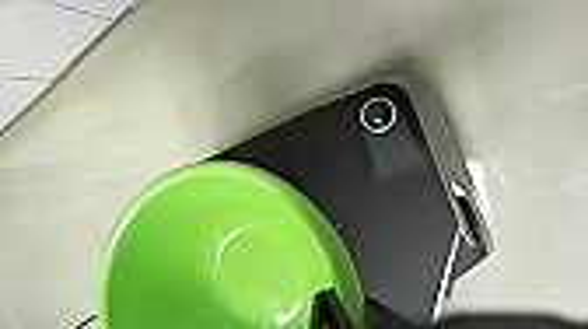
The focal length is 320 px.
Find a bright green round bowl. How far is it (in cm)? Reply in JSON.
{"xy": [225, 253], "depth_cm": 17.9}
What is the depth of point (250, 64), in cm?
92.9
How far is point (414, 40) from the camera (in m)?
0.71
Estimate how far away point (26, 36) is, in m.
1.02
